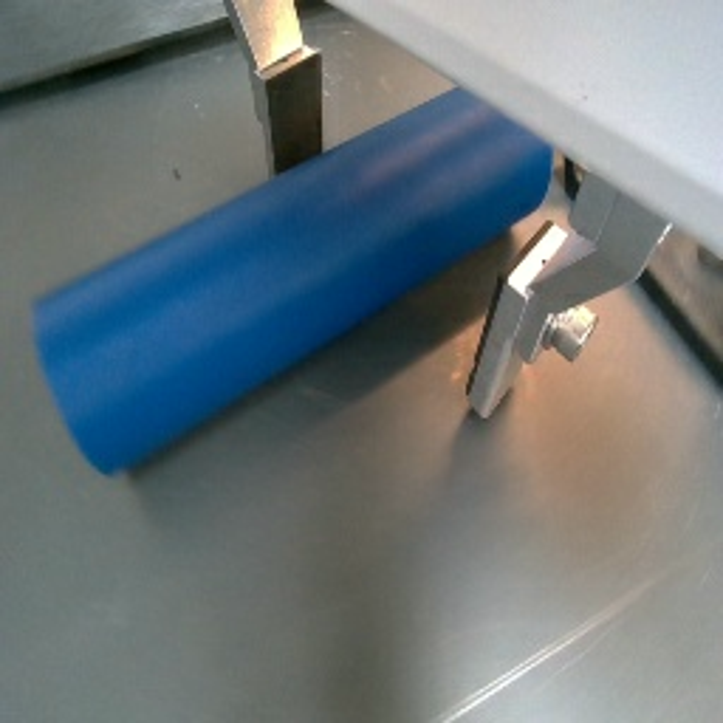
[INFO] depth offset the surface at x=396, y=97 relative to the dark grey table at x=340, y=594 (inches): 3.7
[INFO] depth excess of the surface at x=487, y=458 over the surface at x=391, y=693 (inches): 1.0
[INFO] real distance the surface at x=487, y=458 to the dark grey table at x=340, y=594 (inches): 2.0
